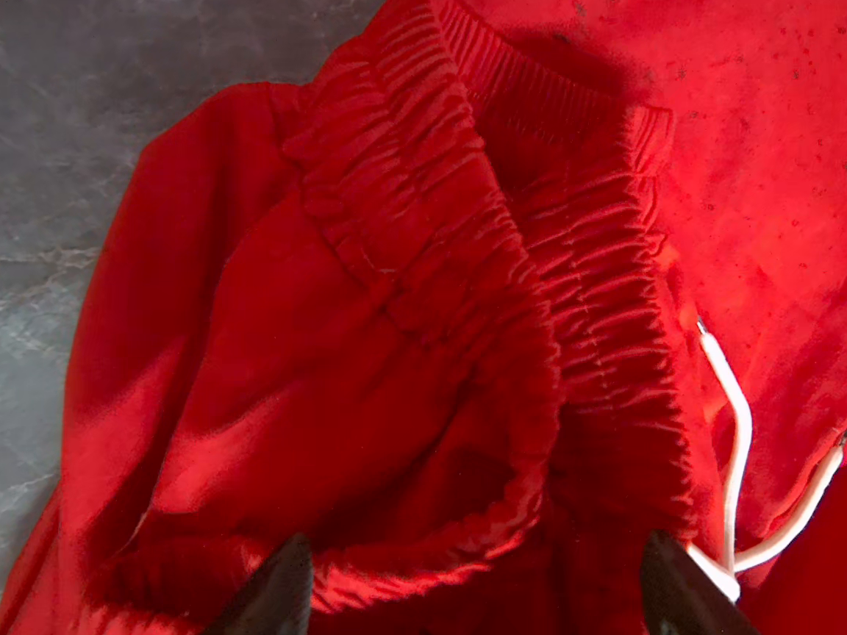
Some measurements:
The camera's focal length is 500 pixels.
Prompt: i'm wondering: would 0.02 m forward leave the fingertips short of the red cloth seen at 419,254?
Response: Yes.

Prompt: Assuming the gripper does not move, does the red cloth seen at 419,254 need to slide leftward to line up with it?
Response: No.

